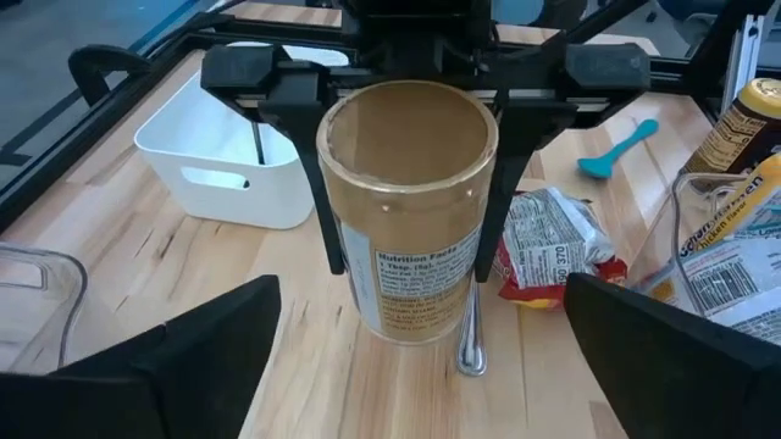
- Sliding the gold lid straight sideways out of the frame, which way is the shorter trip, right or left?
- right
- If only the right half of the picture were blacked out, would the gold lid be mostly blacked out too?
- yes
